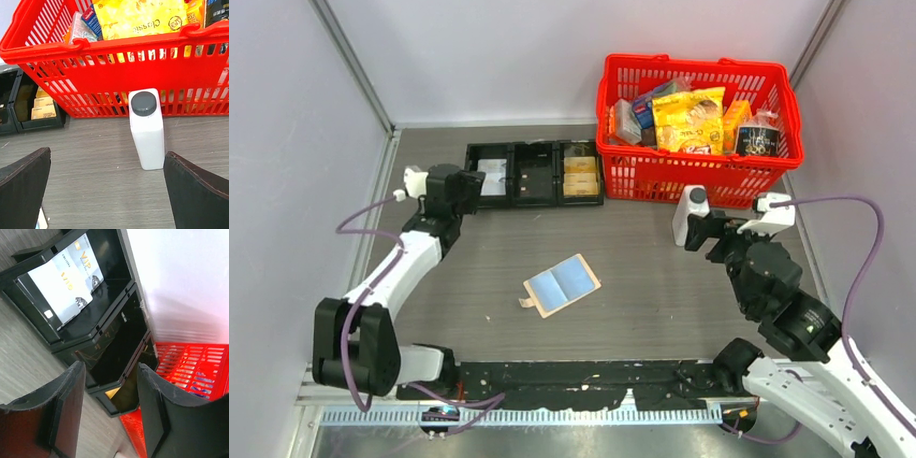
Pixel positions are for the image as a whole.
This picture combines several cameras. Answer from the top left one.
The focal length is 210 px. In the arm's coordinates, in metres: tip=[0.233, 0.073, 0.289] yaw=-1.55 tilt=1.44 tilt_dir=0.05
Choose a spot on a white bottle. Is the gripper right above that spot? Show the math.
White bottle: pixel (147, 130)
Spot straight below the gripper: (147, 220)
Offset right in the picture ≈ 0.024 m
Offset up in the picture ≈ 0.092 m
Picture right, in the arm's axes = (cos(yaw), sin(yaw)) = (cos(-1.55), sin(-1.55)) = (0.021, -1.000)
Picture up, in the arm's axes = (-sin(yaw), cos(yaw)) = (1.000, 0.021)
Move = offset right · picture right + offset up · picture up = 0.024 · (0.021, -1.000) + 0.092 · (1.000, 0.021) = (0.093, -0.022) m
Goal = tip + move = (0.233, 0.073) + (0.093, -0.022) = (0.326, 0.051) m
Distance to move = √(0.093² + (-0.022)²) = 0.096 m
Lined up (within 0.02 m)? 0.096 ≥ 0.02, so no
